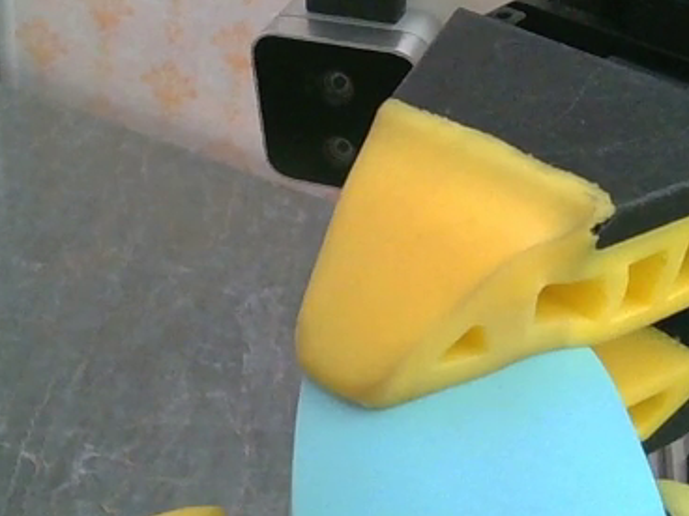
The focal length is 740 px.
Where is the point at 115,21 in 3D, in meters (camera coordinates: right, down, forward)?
(-0.224, -0.234, 0.745)

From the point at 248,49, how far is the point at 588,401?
0.678 metres

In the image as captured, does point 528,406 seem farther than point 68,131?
No

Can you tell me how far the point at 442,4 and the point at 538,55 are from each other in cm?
7.0

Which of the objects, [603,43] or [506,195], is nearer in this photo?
[506,195]

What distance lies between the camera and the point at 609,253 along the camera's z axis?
86 mm

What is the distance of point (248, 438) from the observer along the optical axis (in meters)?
0.463

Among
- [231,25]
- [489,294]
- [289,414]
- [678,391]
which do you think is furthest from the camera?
[231,25]

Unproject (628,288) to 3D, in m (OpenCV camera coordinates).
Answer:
(0.039, 0.004, 0.098)

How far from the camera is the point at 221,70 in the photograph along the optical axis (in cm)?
73.6

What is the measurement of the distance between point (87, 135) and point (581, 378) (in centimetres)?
69.3

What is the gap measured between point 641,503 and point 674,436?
67mm

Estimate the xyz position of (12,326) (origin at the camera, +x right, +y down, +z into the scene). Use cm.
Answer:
(-21.5, 4.4, 50.0)

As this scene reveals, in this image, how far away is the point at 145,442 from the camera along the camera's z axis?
44.6 cm

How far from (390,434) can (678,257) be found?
0.045 meters

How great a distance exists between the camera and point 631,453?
80 mm

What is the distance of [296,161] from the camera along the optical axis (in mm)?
192

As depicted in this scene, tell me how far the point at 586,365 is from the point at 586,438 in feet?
0.041

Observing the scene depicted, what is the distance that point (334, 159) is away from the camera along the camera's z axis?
18.8 cm

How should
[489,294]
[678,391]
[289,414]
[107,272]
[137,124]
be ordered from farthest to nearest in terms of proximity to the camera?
[137,124], [107,272], [289,414], [678,391], [489,294]

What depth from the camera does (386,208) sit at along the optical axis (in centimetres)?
9.0

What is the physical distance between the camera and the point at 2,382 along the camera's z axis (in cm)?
46.3

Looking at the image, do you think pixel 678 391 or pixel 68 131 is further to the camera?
pixel 68 131
